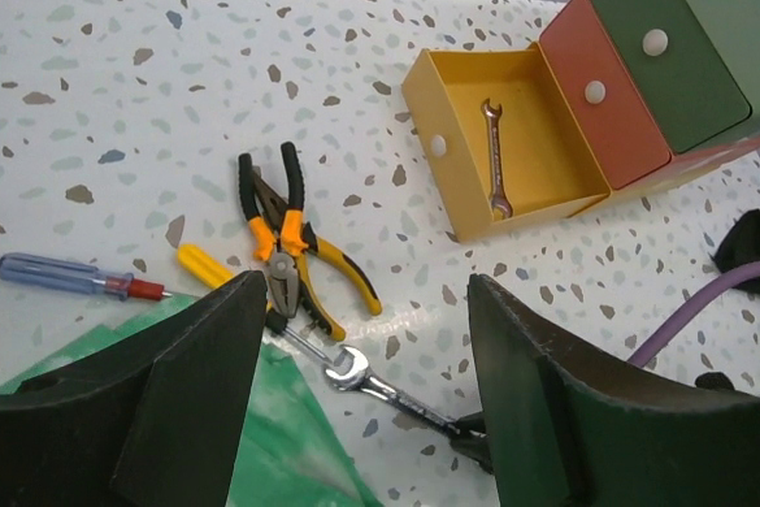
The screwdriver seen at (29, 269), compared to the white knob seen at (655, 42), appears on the left side in the image.
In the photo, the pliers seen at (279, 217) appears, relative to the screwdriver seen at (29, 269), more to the right.
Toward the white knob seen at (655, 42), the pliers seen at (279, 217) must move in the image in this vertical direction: up.
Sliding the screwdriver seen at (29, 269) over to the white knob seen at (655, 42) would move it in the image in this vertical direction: up.
